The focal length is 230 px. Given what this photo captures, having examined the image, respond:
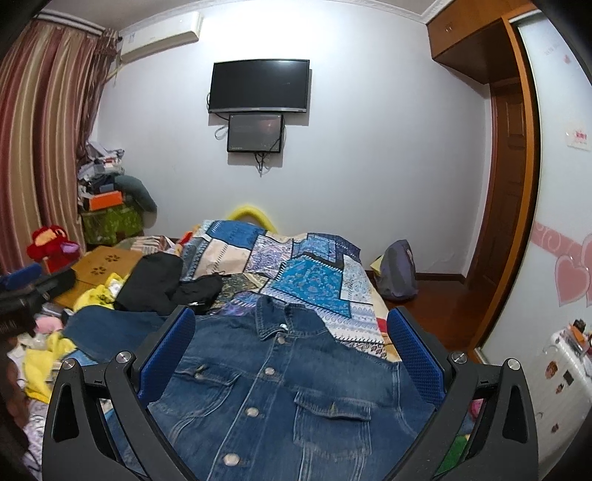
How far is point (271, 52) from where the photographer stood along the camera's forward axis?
50.27 inches

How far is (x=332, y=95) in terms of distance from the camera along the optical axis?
139.2cm

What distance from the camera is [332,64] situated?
1.296 metres

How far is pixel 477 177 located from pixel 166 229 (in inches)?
113.37

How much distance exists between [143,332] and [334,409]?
1.449ft

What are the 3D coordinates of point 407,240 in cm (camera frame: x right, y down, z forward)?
(100.8, -3.6, 175.9)

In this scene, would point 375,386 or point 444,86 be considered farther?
point 444,86

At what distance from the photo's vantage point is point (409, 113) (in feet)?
4.553

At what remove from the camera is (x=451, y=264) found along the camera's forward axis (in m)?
1.816

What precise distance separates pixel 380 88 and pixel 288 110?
750mm

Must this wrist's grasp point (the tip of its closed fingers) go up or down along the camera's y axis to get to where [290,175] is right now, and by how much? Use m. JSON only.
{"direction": "up", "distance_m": 0.541}

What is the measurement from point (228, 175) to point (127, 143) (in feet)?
3.566

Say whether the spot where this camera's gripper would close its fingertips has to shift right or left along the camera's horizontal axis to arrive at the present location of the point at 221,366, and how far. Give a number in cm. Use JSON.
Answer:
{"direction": "left", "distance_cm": 12.2}

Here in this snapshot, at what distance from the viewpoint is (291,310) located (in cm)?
50.1

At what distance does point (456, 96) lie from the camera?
4.165 feet

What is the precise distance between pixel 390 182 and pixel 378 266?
658 mm

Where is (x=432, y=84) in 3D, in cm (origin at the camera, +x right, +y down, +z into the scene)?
(119.4, -133.2, 126.3)

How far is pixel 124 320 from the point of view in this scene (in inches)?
17.44

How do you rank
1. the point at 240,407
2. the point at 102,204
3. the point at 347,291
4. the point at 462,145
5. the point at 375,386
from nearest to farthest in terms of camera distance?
the point at 240,407, the point at 375,386, the point at 347,291, the point at 102,204, the point at 462,145

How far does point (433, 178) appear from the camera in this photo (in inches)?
61.27

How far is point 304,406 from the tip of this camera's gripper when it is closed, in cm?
27.6

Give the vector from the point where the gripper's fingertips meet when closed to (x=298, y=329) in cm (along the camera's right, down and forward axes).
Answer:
(1.9, 15.0, 35.1)

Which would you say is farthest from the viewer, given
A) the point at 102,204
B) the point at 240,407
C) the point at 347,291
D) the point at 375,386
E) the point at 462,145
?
the point at 462,145

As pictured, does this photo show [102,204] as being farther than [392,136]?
No

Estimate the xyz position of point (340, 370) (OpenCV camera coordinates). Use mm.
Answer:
(103, 255, 402)

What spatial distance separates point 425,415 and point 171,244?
130.5cm
